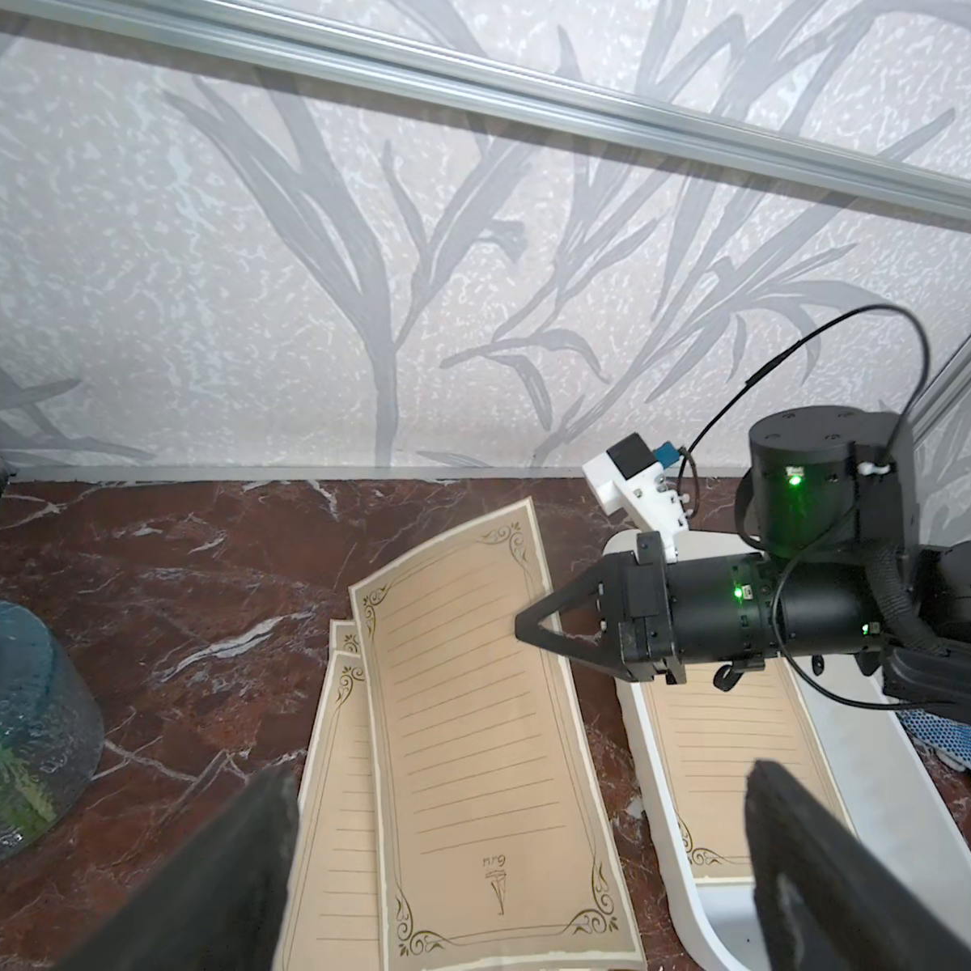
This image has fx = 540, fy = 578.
Question: Relative to where the hand is now, is the stationery paper @ column 477, row 756 left or right?
Answer: left

Question: What distance is the stationery paper @ column 477, row 756 from the camera at, in centimetres?
Answer: roughly 36.2 cm

